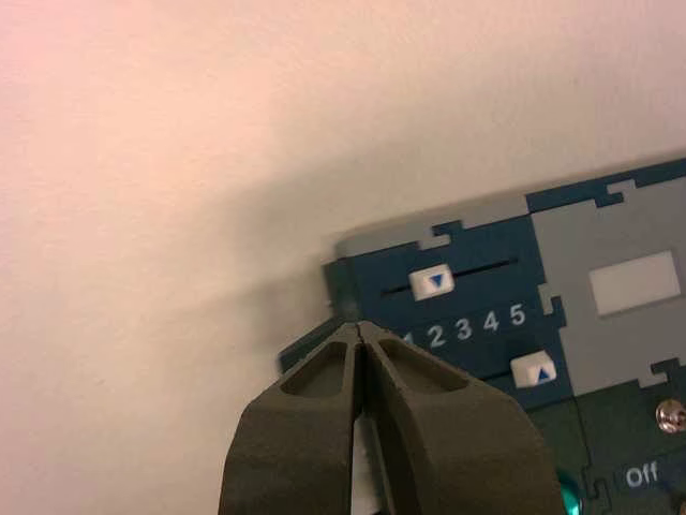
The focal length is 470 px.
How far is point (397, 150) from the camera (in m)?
0.33
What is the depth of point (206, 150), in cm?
31.9
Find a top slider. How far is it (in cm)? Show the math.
Location: (433, 281)
Edge pixels: (412, 287), (453, 275)
Span in pixels = √((453 − 412)² + (287 − 275)²) = 43 px
Real span ≈ 2.1 cm
Depth = focal length × real span / span in pixels = 470 × 2.1 / 43 = 23.0 cm
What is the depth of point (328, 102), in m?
0.33
